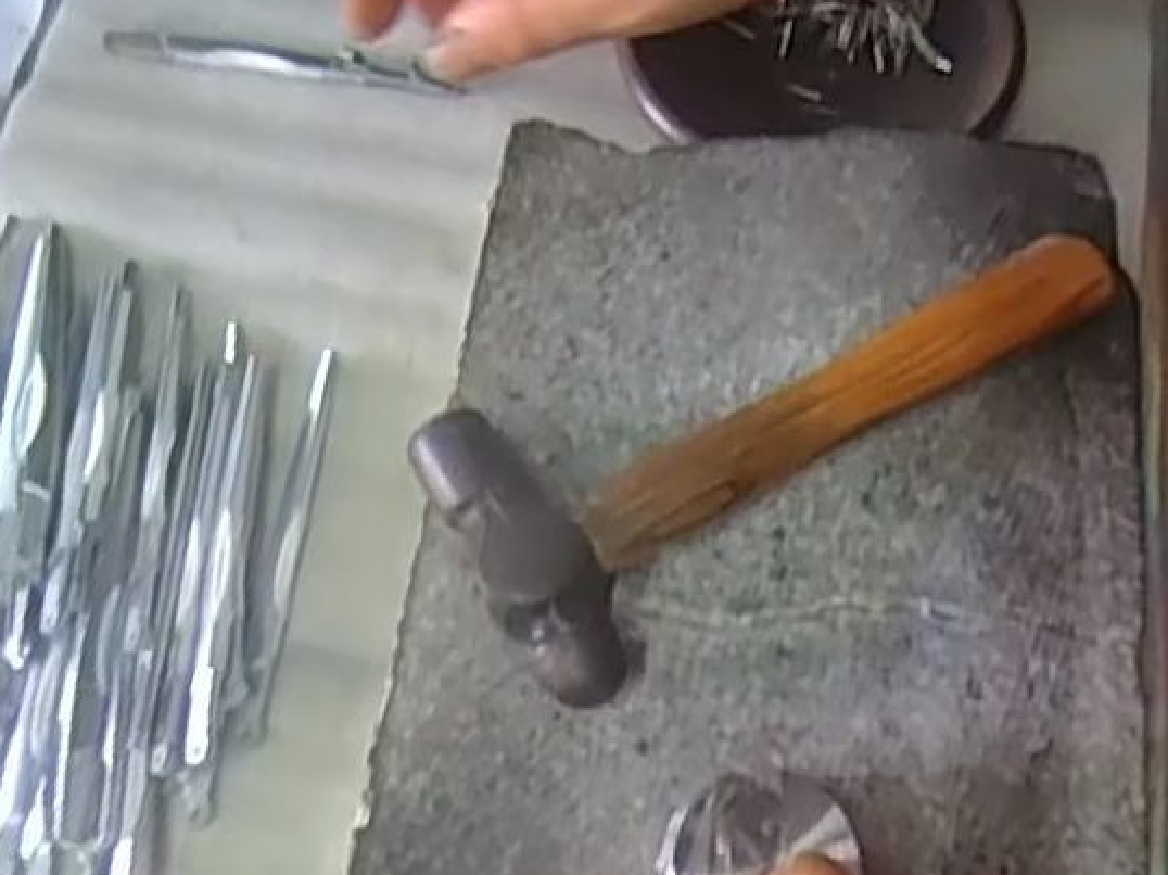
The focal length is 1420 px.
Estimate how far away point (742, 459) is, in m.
0.29
